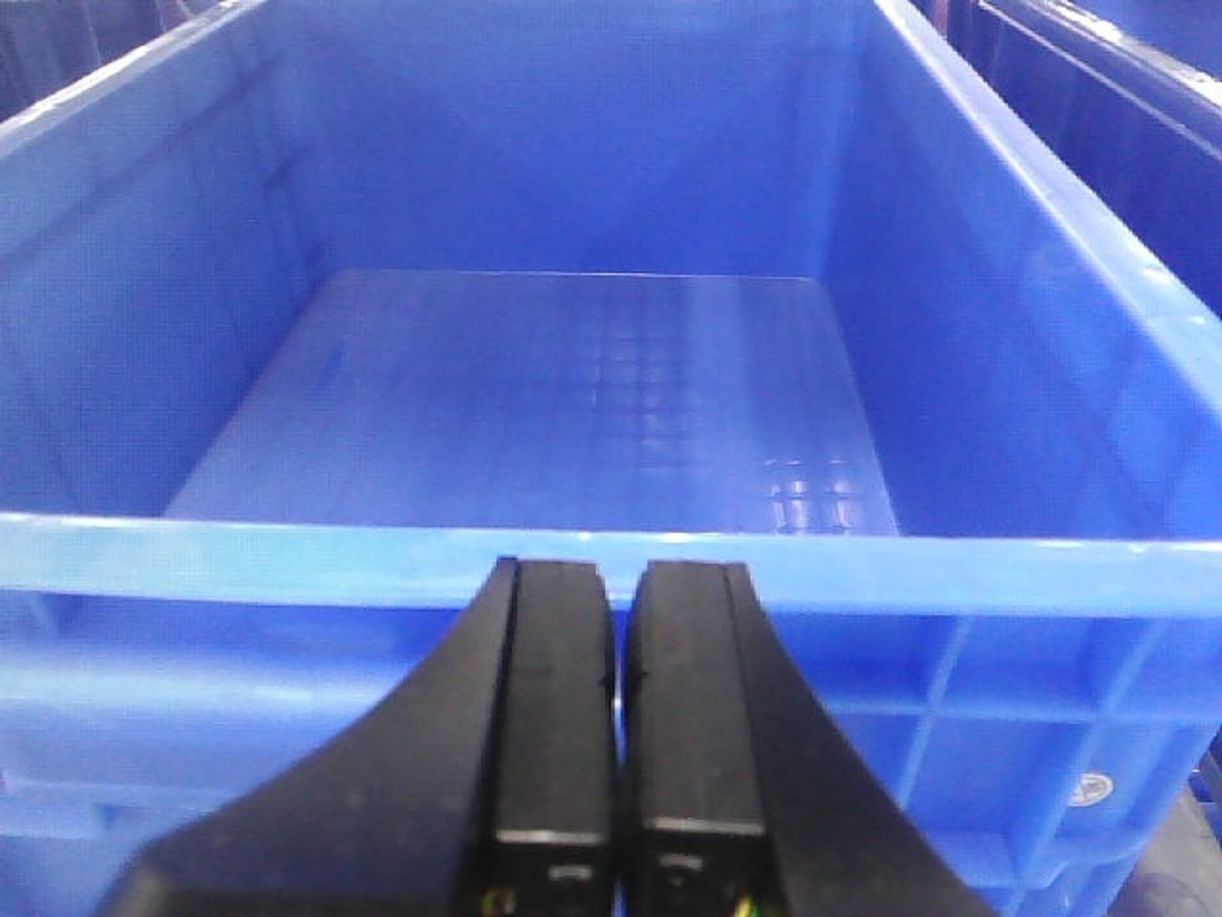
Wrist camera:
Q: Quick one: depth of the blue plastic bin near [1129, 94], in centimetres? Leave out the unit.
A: 35.5
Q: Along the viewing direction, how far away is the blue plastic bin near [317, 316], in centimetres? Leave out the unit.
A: 51.6
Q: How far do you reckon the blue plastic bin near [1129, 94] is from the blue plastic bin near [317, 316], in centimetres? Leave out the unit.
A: 39.1
